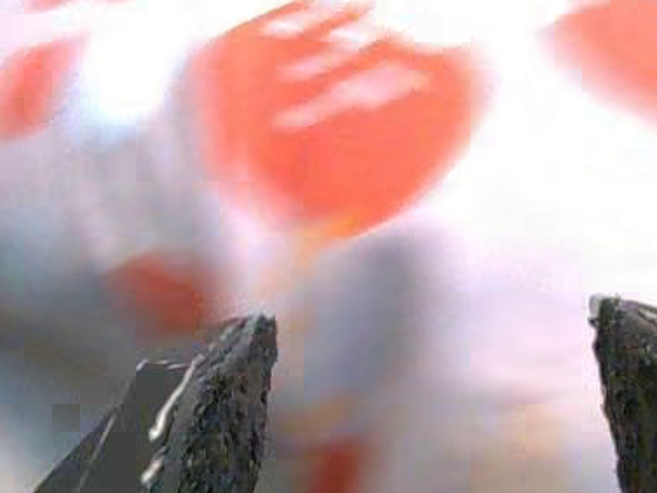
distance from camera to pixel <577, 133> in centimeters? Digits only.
16.2
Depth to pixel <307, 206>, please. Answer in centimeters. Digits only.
18.1
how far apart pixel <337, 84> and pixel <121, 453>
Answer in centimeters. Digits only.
13.5
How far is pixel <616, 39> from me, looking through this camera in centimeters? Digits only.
17.2
